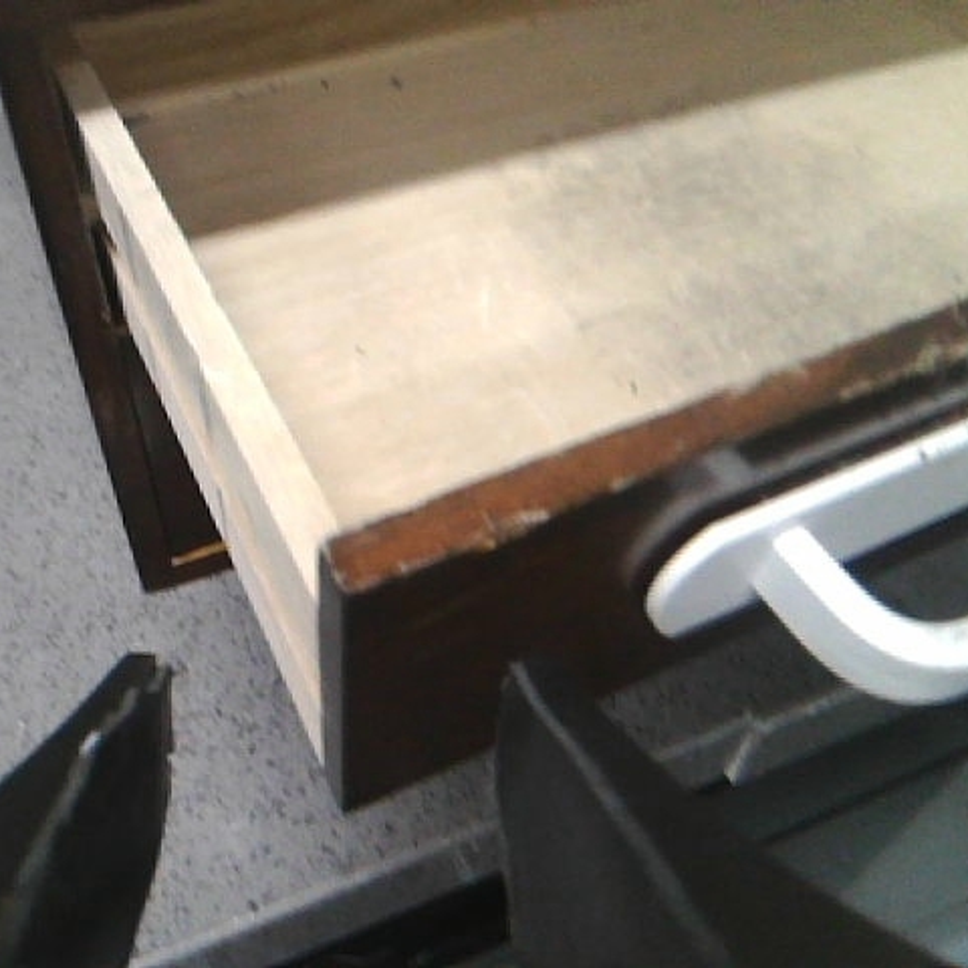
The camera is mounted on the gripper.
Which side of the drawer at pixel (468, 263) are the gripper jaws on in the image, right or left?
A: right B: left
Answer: B
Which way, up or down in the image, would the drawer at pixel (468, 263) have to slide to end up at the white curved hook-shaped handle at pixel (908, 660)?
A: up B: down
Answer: B
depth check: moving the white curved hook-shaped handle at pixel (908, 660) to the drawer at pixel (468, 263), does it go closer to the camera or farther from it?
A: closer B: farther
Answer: B
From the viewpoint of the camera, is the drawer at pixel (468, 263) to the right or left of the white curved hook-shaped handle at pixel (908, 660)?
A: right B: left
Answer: B
